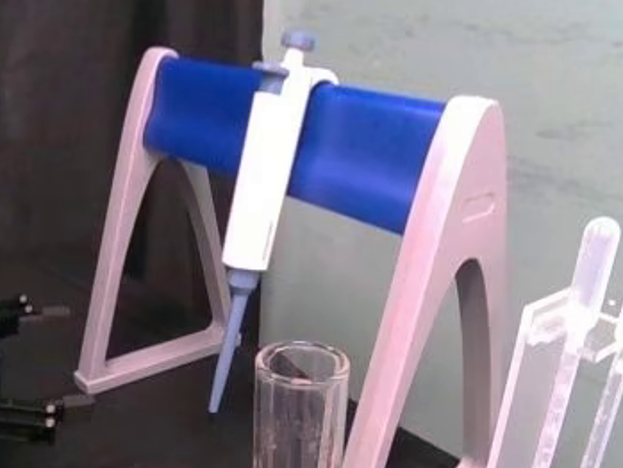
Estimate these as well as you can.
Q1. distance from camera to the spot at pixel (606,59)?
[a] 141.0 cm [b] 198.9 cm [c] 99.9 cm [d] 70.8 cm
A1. [d] 70.8 cm

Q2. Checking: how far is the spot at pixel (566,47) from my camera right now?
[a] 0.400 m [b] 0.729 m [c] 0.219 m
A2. [b] 0.729 m

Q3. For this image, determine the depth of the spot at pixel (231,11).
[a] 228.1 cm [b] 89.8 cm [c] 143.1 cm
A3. [b] 89.8 cm

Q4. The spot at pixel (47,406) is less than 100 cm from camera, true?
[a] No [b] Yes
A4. [b] Yes

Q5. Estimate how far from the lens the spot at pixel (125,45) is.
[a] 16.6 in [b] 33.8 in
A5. [b] 33.8 in

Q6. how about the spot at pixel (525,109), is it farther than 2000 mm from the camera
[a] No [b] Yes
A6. [a] No

